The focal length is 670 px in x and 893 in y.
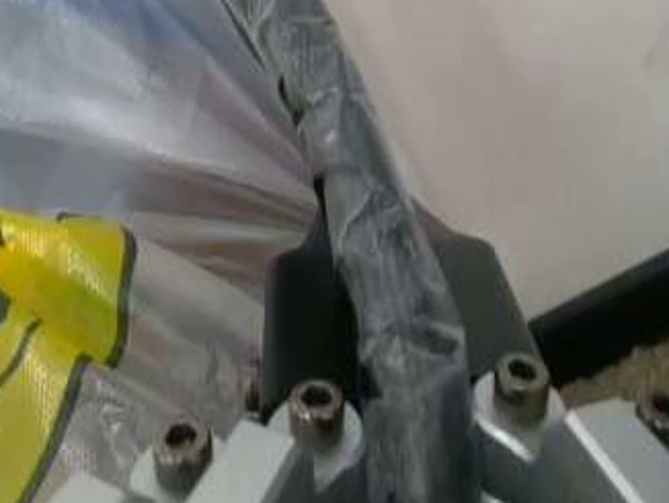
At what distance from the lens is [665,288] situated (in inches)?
17.70

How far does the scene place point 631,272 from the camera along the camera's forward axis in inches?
17.55

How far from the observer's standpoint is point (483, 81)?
39.3 cm

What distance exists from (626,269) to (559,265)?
0.145 feet

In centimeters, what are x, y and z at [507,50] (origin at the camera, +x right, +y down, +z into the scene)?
(9.8, -8.6, 38.6)

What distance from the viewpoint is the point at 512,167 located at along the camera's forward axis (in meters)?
0.415

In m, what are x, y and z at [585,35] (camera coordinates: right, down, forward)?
(0.142, -0.092, 0.384)

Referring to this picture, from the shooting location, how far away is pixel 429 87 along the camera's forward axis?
39.3cm

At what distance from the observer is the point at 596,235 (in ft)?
1.427

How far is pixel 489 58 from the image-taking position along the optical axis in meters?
0.387

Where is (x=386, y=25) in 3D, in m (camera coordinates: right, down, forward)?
(0.029, -0.096, 0.378)

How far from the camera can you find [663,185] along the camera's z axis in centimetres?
42.3

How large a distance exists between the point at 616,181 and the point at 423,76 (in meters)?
0.132

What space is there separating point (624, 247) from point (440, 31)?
6.53 inches

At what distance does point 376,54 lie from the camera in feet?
1.260
